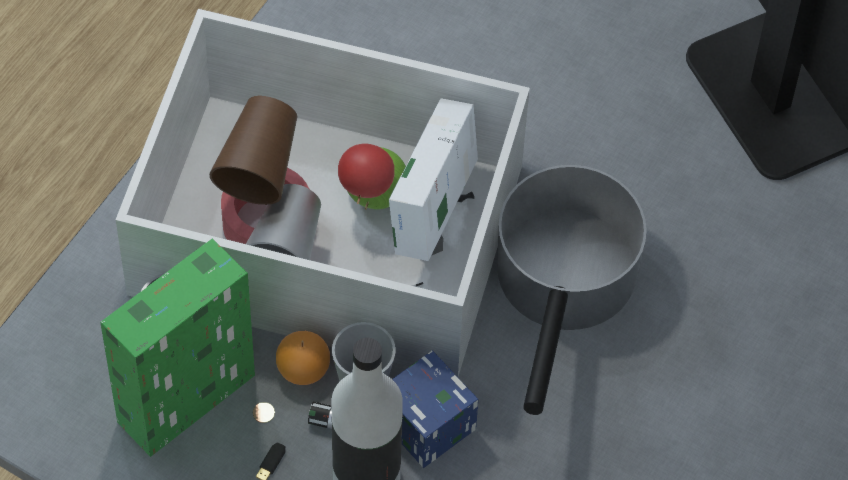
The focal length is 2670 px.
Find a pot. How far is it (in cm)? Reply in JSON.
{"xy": [567, 256], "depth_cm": 315.4}
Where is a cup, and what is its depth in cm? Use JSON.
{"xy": [257, 152], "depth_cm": 301.5}
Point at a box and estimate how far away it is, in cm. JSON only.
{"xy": [180, 346], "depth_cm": 286.9}
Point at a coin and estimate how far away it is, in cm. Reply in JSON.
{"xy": [263, 412], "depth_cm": 304.2}
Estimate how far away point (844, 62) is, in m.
3.074
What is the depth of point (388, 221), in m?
3.175
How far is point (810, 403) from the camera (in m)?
3.066
